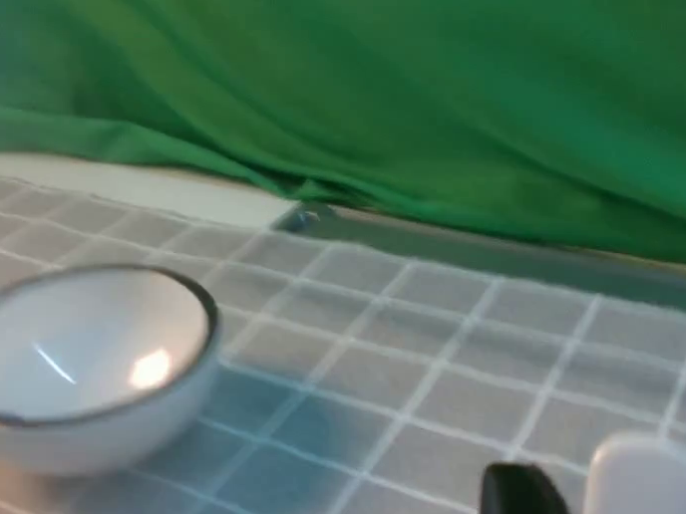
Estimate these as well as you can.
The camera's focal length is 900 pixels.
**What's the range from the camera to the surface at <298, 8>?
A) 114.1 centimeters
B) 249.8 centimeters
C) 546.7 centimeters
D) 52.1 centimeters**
D

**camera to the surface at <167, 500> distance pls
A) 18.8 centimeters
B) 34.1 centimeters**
B

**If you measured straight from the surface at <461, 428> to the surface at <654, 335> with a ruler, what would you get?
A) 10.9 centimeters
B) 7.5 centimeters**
A

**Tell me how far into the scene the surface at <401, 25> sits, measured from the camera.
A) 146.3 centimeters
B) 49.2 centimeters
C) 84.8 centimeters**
B

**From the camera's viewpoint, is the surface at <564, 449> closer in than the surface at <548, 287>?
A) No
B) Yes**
B

